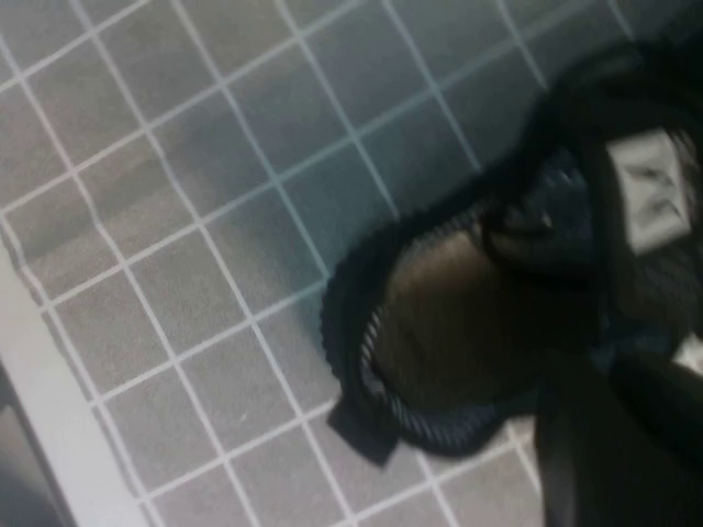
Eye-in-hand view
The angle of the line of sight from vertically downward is 5 degrees.
